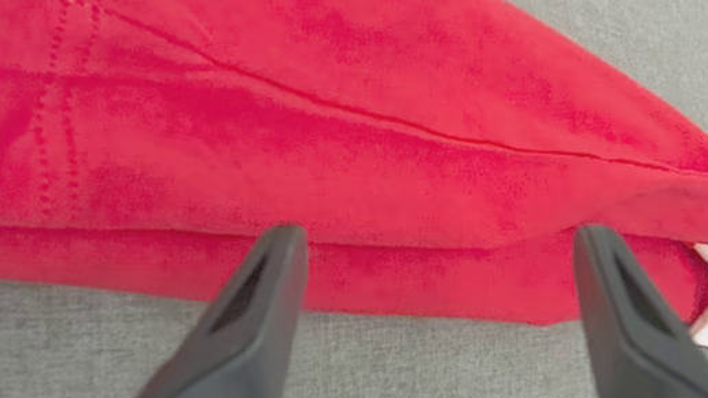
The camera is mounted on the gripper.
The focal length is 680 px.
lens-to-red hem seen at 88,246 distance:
131 mm
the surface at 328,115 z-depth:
163 mm
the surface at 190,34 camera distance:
137 mm
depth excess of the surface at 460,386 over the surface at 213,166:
63 mm
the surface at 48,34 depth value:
121 mm
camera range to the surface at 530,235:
205 mm
